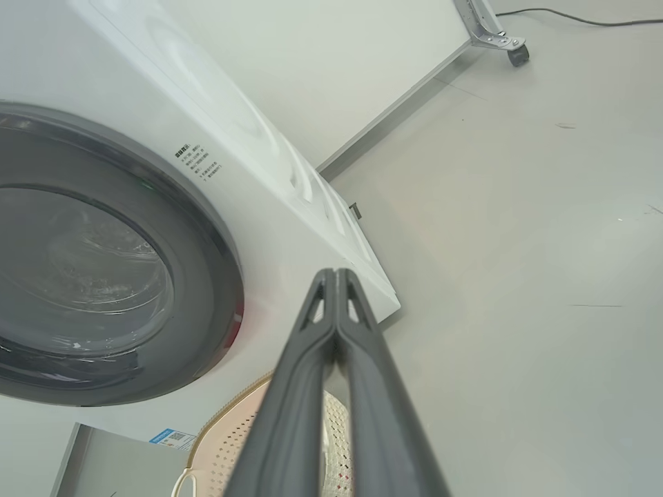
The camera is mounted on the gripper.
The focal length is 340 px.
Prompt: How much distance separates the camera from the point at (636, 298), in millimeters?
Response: Around 429 millimeters.

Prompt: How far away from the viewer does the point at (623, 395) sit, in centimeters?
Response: Approximately 37.7 centimeters.

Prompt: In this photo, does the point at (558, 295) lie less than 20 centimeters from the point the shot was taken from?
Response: No

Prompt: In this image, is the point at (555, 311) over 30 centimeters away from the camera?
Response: Yes

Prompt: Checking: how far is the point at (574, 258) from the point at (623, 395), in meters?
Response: It's about 0.207 meters.

